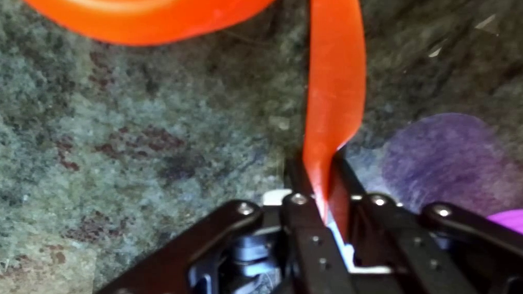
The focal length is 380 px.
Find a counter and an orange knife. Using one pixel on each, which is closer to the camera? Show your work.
Counter: pixel (144, 124), depth ≈ 16.8 cm
Orange knife: pixel (336, 62), depth ≈ 14.8 cm
Depths: 14.8 < 16.8
Closer to the camera: orange knife
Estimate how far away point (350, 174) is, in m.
0.150
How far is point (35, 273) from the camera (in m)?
0.216
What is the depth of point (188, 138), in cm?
17.0
